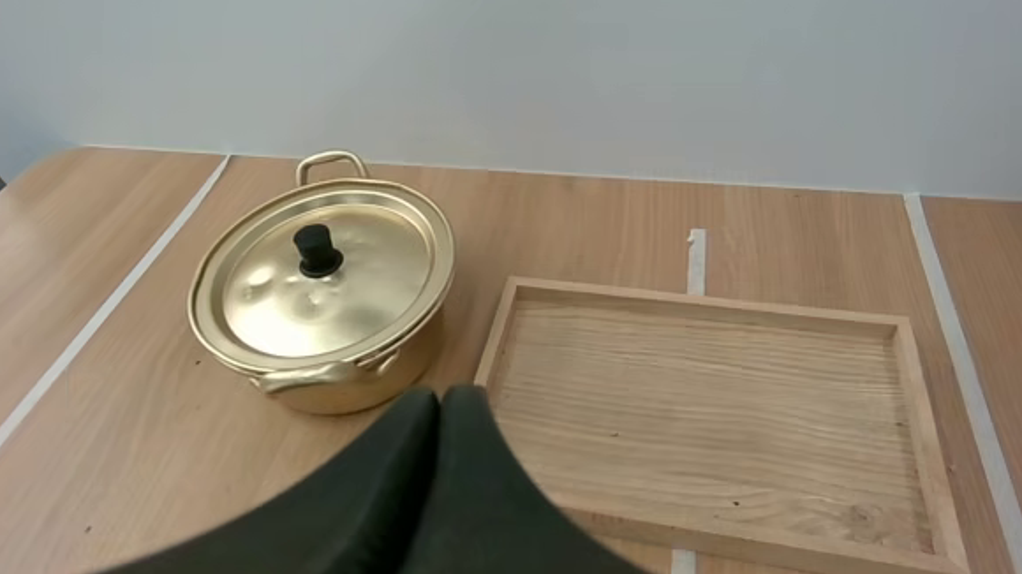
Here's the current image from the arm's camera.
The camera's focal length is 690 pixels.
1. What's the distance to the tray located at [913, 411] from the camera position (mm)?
385 mm
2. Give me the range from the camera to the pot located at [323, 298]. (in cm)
41.7 cm
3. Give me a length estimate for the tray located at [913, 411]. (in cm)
26.0 cm
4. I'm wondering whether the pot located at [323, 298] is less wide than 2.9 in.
No
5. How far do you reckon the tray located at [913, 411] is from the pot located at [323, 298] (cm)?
34.9 cm
